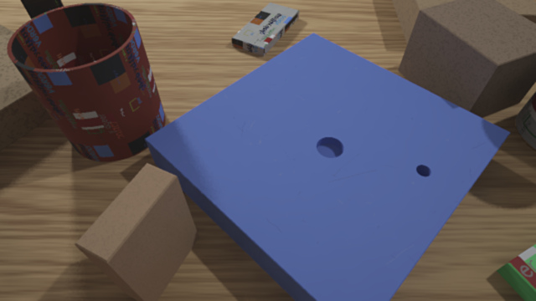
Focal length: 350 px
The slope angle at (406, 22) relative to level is 90 deg.
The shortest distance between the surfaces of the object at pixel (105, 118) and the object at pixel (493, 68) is 235 millimetres.
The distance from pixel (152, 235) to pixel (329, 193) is 112 millimetres.
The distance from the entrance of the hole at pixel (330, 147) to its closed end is 8 millimetres.
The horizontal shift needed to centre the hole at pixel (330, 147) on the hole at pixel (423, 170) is 65 millimetres.
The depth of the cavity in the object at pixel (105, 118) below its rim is 84 millimetres.
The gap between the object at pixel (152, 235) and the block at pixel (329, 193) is 15 millimetres.
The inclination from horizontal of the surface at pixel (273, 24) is 0 deg.
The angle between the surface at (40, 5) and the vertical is 0 deg.
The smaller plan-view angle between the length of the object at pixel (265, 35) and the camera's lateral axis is 61 deg.
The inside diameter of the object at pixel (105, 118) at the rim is 78 millimetres.
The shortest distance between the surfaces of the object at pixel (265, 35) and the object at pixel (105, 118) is 111 millimetres.
